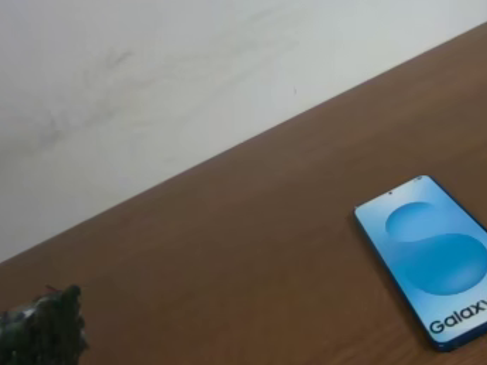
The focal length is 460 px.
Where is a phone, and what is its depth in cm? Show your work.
Pixel: (458, 272)
Opposite edges: (398, 285), (486, 231)
Size in pixels = sqrt((486 - 398)^2 + (285 - 231)^2) = 103 px
Physical size: about 7.3 cm
Depth = focal length * physical size / size in pixels = 460 * 7.3 / 103 = 32.6 cm
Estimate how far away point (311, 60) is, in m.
0.621
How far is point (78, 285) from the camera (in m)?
0.493
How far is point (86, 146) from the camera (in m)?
0.593
